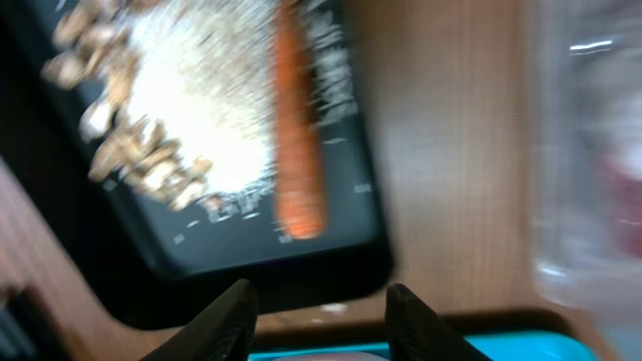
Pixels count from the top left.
Is it more than 10 centimeters from the camera to the spot at pixel x=513, y=322?
yep

Determine whether the spot at pixel x=239, y=241 is positioned farther from the camera than the spot at pixel x=573, y=61.
yep

i need the depth for the spot at pixel x=164, y=244
[cm] Leave out the unit.
22.9

Estimate how far from the lens the spot at pixel x=323, y=250 is. [cm] Leave out the unit.
22.2

Camera distance of the spot at pixel x=137, y=153 in cm? Leave out the unit.
18.9

How much distance separates the camera from the spot at pixel x=22, y=81 in cm? Leave out the unit.
17.6

I want to know how far the spot at pixel x=323, y=250 is from the spot at pixel x=239, y=241. [cm] Leave out the unit.
5.8

